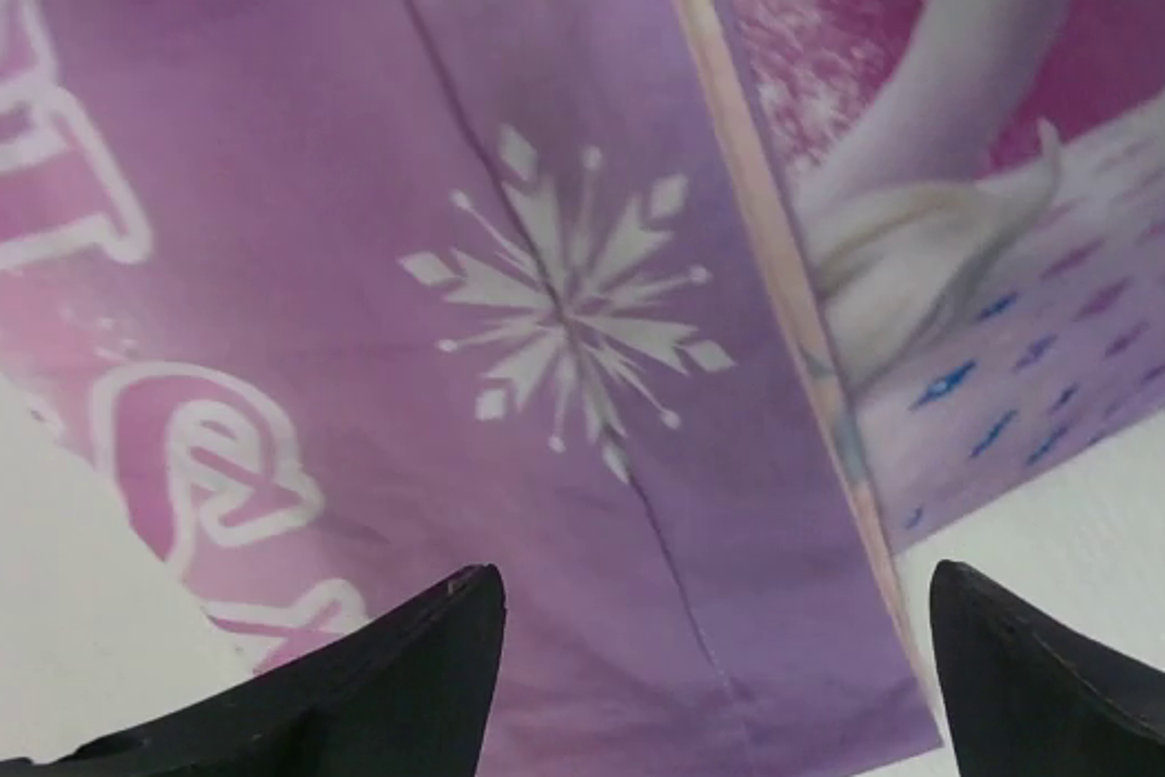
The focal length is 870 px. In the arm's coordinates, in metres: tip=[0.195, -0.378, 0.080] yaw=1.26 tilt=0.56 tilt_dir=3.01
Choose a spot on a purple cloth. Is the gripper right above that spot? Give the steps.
Purple cloth: pixel (369, 260)
Where the gripper would land: (745, 475)
Offset right in the picture ≈ -0.085 m
Offset up in the picture ≈ 0.049 m
Picture right, in the arm's axes = (cos(yaw), sin(yaw)) = (cos(1.26), sin(1.26)) = (0.306, 0.952)
Picture up, in the arm's axes = (-sin(yaw), cos(yaw)) = (-0.952, 0.306)
Move = offset right * picture right + offset up * picture up = -0.085 * (0.306, 0.952) + 0.049 * (-0.952, 0.306) = (-0.073, -0.066) m
Target = tip + move = (0.195, -0.378) + (-0.073, -0.066) = (0.122, -0.444) m
Distance to move = sqrt((-0.073)^2 + (-0.066)^2) = 0.098 m
Lined up (within 0.02 m)? 0.098 >= 0.02, so no
